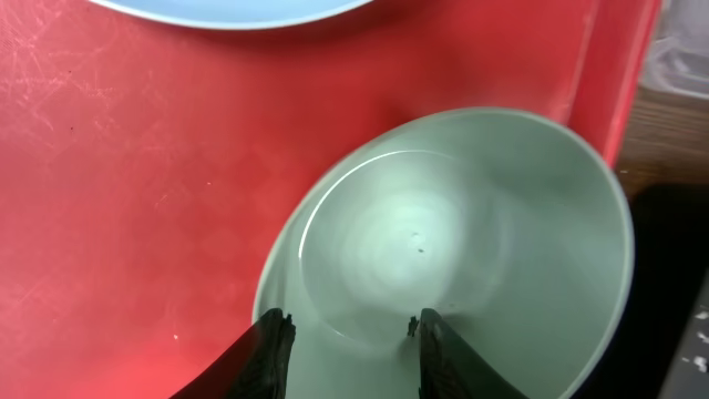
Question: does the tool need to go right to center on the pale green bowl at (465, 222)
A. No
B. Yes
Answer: B. Yes

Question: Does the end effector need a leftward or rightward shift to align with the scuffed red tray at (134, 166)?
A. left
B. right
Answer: A. left

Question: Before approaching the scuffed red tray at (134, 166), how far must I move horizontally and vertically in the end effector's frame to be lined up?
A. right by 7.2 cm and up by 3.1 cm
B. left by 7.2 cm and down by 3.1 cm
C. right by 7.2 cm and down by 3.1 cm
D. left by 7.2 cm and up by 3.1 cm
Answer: D. left by 7.2 cm and up by 3.1 cm

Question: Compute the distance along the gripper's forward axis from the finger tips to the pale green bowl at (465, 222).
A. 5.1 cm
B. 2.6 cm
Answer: A. 5.1 cm

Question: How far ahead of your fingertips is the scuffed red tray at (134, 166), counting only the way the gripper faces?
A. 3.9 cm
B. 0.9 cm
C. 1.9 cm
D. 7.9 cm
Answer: A. 3.9 cm

